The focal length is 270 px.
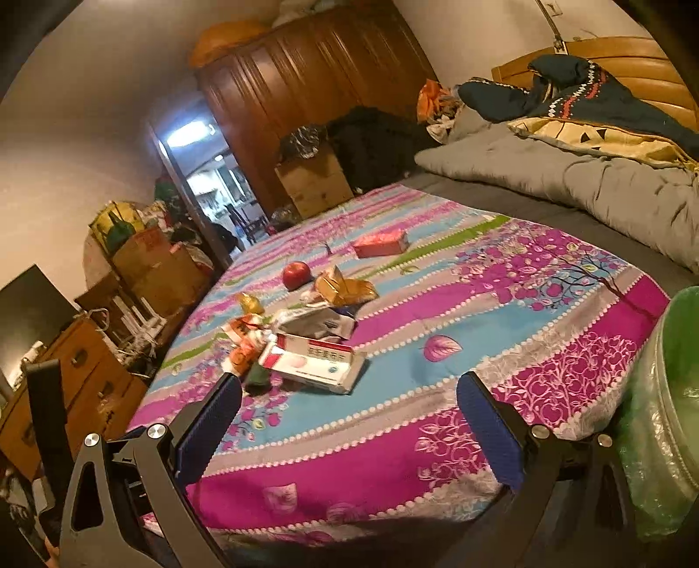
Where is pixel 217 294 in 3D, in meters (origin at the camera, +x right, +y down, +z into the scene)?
(-0.505, -0.010, 0.950)

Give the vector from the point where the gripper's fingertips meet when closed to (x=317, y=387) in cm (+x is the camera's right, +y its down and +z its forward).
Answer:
(-4.2, 8.1, 20.5)

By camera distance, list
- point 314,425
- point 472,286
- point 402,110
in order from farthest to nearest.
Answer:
point 402,110, point 472,286, point 314,425

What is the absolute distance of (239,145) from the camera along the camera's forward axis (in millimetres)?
1910

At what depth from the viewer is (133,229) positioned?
133.2cm

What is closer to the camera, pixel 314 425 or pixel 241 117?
pixel 314 425

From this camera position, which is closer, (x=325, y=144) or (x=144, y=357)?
(x=144, y=357)

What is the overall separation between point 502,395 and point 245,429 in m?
0.32

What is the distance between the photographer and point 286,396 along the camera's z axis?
34.1 cm

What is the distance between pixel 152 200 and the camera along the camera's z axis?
1.95 metres

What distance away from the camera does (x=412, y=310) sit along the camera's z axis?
41.2cm

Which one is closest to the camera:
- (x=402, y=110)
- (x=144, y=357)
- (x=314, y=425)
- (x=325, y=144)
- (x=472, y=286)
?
(x=314, y=425)

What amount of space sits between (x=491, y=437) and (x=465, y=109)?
1697 mm

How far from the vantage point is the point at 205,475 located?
0.25 m

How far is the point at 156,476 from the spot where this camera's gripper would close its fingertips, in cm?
10.0

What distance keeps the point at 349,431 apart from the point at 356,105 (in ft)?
7.81

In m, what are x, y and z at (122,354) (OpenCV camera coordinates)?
(-1.243, 0.311, 1.057)

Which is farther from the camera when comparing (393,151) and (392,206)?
(393,151)

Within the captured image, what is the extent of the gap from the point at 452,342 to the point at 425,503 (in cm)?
20.0

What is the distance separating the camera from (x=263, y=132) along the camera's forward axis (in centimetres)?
188.2

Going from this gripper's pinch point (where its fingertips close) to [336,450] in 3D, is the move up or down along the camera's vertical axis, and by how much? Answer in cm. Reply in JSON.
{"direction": "down", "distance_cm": 11.8}

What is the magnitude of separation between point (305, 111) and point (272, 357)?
2223 millimetres

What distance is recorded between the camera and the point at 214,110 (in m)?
1.73

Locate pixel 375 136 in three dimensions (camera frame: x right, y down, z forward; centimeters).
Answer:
(19.3, -116.3, 169.2)

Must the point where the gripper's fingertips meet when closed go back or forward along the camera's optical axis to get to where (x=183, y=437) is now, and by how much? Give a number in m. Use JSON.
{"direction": "back", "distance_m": 0.064}

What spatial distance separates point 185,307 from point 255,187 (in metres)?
1.20

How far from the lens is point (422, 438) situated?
221 millimetres
